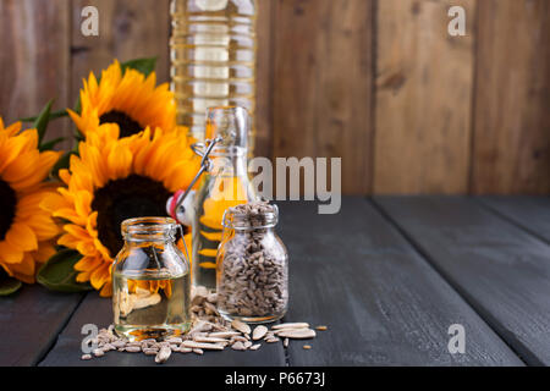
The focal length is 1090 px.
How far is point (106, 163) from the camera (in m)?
0.61
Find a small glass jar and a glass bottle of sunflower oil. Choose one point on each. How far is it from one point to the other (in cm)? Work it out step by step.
Small glass jar: at (150, 281), depth ~ 53.5 cm
Glass bottle of sunflower oil: at (219, 187), depth ~ 60.9 cm
Gap across the image ~ 5.5 cm
Depth gap = 60.9 - 53.5 = 7.4 cm
Distance = sqrt(gap across the image**2 + depth gap**2) = sqrt(5.5**2 + 7.4**2) = 9.2 cm
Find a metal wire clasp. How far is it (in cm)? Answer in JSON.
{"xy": [203, 169], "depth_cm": 59.9}
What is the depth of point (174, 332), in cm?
53.2
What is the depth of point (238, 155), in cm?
60.8
